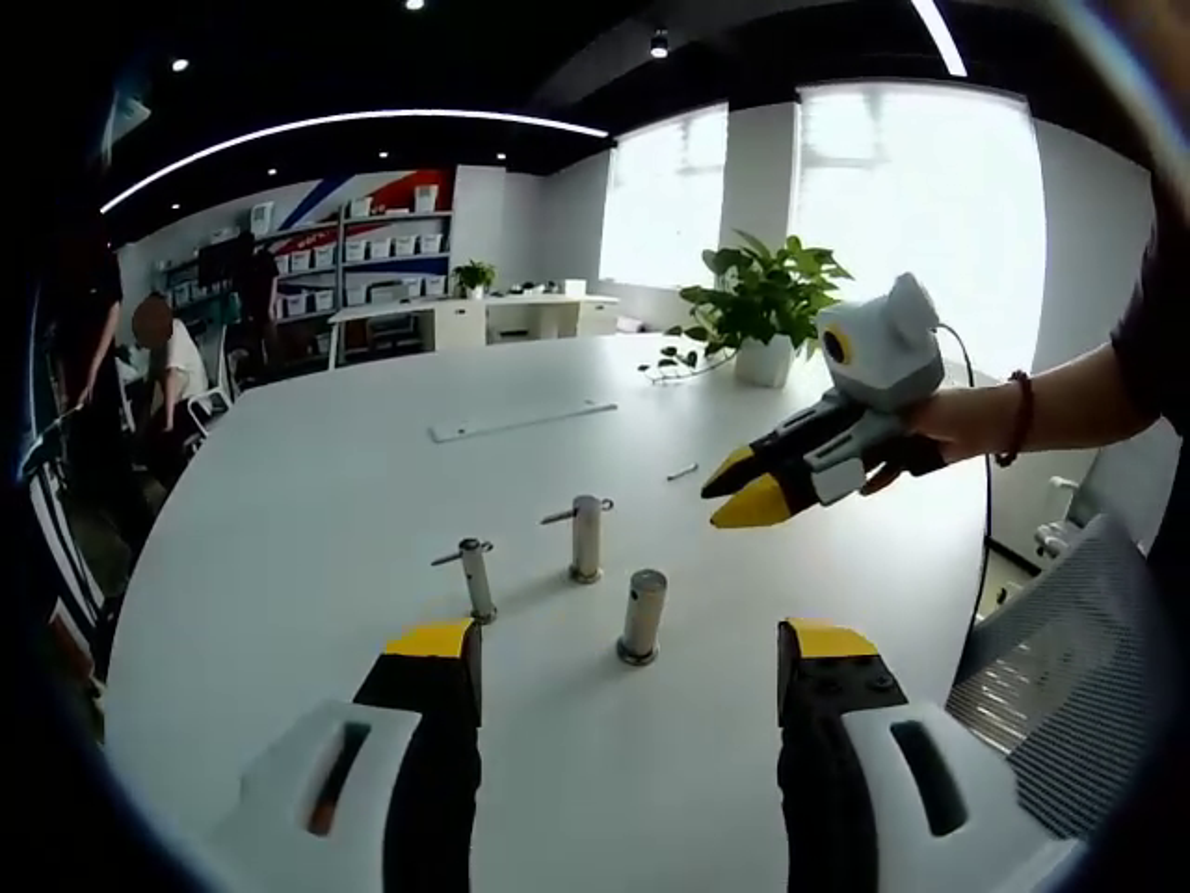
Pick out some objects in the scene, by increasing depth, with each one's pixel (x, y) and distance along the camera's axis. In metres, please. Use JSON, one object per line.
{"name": "metal cylindrical pin", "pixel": [638, 644], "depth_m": 0.212}
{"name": "green potted plant", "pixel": [761, 307], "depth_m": 0.749}
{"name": "white desk", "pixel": [456, 322], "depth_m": 2.670}
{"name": "green potted plant", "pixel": [473, 278], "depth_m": 3.004}
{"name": "white storage bin", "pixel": [324, 300], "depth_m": 3.611}
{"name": "white storage bin", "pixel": [426, 196], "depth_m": 3.917}
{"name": "white storage bin", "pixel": [434, 285], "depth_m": 4.468}

